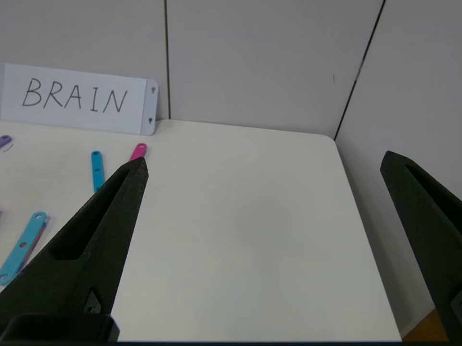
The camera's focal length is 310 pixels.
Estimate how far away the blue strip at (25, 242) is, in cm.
42.4
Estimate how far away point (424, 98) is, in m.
0.50
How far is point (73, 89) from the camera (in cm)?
65.7
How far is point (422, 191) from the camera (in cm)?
9.9
